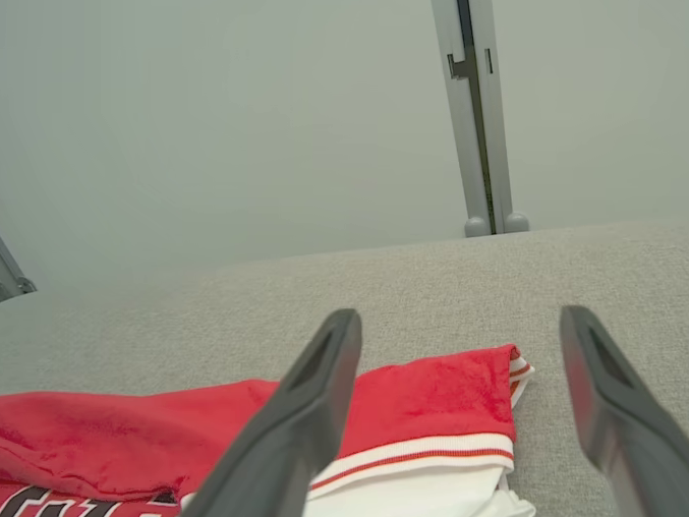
Q: Which is nearest the camera out of the point at x=547, y=505 and the point at x=332, y=272?
A: The point at x=547, y=505, I think.
Q: Which is nearest the camera out of the point at x=322, y=296 and the point at x=380, y=228?
A: The point at x=322, y=296, I think.
Q: Depth reading at the point at x=302, y=11? [cm] No need to be exact.
A: 80 cm, roughly.
Q: Depth reading at the point at x=396, y=120? [cm] No need to be exact.
A: Roughly 84 cm.
Q: Camera-to-point at x=307, y=76 range? [cm] No need to be exact.
A: About 85 cm.
Q: what's the real distance the point at x=322, y=296 to the point at x=547, y=505
[cm] No need to be exact.
A: I get 27 cm.
Q: What is the true 3D distance from the point at x=380, y=228 to the point at x=396, y=120? [cm] No need to be exact.
A: Around 20 cm, point to point.
